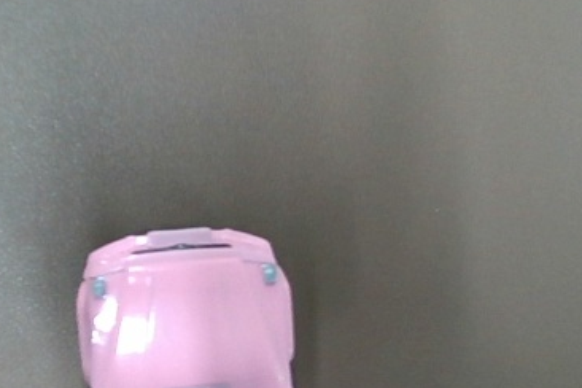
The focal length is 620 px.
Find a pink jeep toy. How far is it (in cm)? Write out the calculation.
Pixel: (185, 314)
Edge pixels: (84, 372), (294, 343)
Apparent size = √((294 − 84)² + (372 − 343)²) = 212 px
Actual size ≈ 4.8 cm
Depth = focal length × actual size / apparent size = 620 × 4.8 / 212 = 14.0 cm
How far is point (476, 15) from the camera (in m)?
0.171
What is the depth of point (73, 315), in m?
0.163
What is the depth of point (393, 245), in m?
0.175
